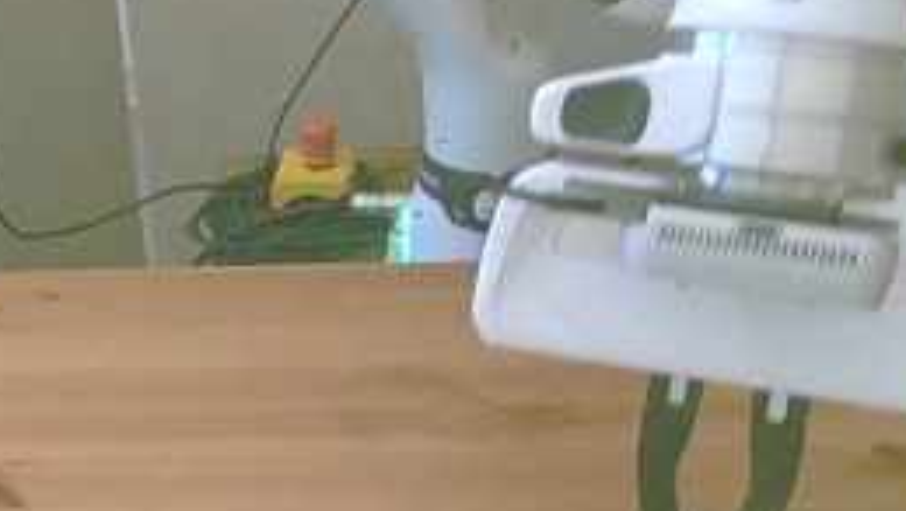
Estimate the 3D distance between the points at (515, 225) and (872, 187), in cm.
12.4
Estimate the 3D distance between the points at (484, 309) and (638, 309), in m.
0.06
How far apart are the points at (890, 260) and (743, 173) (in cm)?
6.5
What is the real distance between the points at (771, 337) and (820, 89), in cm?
9.3
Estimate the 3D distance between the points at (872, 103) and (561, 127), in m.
0.10
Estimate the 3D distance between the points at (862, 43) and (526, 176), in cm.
12.1
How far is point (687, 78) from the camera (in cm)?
47.5
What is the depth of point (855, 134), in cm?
46.1
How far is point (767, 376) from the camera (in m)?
0.50
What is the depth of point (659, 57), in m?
0.49
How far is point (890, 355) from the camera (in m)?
0.49
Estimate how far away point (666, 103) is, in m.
0.48
